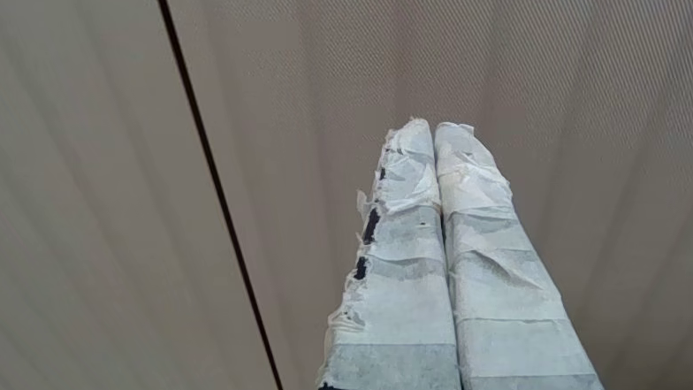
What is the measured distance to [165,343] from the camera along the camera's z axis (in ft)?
1.417

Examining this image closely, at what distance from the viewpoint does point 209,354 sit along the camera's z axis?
441mm

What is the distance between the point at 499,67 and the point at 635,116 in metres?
0.074

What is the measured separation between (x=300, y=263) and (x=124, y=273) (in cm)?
11.2

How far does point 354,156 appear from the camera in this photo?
28.8cm

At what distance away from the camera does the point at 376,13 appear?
0.229 metres

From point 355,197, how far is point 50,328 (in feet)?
0.846

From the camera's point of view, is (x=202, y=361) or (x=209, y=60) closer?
(x=209, y=60)

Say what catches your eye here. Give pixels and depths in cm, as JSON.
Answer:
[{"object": "cabinet door", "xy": [613, 28], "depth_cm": 22.9}]

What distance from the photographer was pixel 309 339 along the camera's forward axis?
424 mm

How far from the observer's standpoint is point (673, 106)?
256mm

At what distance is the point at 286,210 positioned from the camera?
320mm

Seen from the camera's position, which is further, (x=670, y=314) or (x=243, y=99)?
(x=670, y=314)

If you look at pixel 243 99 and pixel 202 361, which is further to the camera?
pixel 202 361

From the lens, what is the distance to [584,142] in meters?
0.274

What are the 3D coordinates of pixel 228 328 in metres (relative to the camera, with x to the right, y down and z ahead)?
(-0.083, 0.094, 0.415)

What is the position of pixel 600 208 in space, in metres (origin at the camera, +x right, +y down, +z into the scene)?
(0.141, 0.007, 0.309)

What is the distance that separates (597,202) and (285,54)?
0.607 feet
